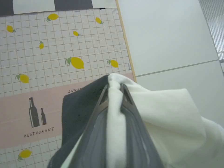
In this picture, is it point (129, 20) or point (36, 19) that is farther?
point (129, 20)

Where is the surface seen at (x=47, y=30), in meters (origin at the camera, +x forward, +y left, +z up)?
(0.742, 0.431, 0.361)

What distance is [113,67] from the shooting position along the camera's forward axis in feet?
2.725

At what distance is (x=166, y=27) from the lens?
3.609 ft

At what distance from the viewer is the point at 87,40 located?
799 millimetres

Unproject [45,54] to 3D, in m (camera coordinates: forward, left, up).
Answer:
(0.727, 0.429, 0.193)

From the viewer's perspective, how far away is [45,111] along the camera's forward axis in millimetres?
658

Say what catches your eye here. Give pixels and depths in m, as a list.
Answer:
- plain white wall (172,35): 1.110 m

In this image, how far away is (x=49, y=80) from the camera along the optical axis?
0.716 metres

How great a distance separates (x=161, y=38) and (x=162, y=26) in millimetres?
129

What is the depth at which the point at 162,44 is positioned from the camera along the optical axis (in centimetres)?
108.1

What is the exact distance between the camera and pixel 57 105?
69.9 cm

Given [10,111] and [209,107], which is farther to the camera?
[209,107]

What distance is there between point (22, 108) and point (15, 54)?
1.141 ft

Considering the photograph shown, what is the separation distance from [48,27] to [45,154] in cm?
80.5

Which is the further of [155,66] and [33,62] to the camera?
[155,66]

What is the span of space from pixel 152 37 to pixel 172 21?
0.311m

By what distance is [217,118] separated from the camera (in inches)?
45.52
